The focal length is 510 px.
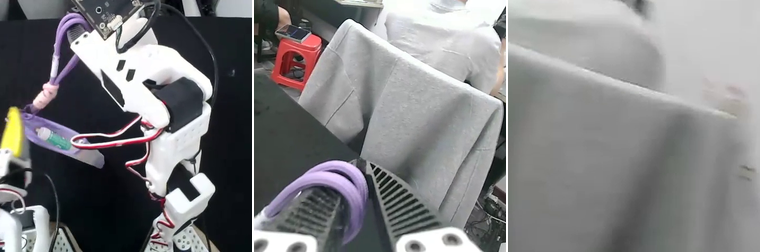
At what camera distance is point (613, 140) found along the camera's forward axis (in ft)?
2.099

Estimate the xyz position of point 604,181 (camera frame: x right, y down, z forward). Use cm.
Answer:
(-3.7, 7.0, 64.6)

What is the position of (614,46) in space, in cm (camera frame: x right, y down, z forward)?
(-2.5, -10.0, 65.5)

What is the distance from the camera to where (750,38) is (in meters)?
1.916

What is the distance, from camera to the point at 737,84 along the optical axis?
194.5 centimetres

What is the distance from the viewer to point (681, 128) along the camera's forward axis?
64.5 cm

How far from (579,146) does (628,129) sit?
64mm

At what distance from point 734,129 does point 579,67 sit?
0.208 m

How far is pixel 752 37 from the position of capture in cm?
191.4

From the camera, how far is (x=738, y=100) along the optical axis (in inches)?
76.10

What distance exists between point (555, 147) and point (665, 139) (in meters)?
0.138

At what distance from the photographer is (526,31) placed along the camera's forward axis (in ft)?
2.080

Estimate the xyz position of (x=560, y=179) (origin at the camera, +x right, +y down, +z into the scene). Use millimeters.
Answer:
(-92, 67, 638)

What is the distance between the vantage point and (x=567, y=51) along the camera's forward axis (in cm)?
63.9

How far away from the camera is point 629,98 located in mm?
633
